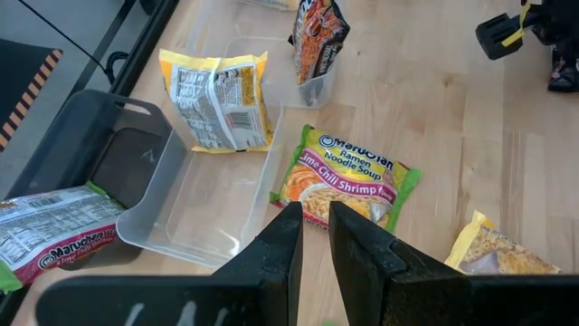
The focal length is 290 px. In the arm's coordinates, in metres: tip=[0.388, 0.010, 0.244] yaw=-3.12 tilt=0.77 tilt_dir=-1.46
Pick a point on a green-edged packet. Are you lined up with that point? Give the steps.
Green-edged packet: at (348, 181)
Where the gripper would land if lowered vertically: (322, 269)
Gap right in the picture ≈ 0.034 m
Gap up in the picture ≈ 0.090 m
Picture right, in the arm's axes = (cos(yaw), sin(yaw)) = (cos(-3.12), sin(-3.12)) = (-1.000, -0.022)
Picture up, in the arm's axes = (-sin(yaw), cos(yaw)) = (0.022, -1.000)
Move = gap right × picture right + gap up × picture up = 0.034 × (-1.000, -0.022) + 0.090 × (0.022, -1.000) = (-0.032, -0.091) m
Target = tip + move = (0.388, 0.010) + (-0.032, -0.091) = (0.356, -0.081) m
Length of the move = √((-0.032)² + (-0.091)²) = 0.096 m
Lined up (within 0.02 m)? 0.096 ≥ 0.02, so no
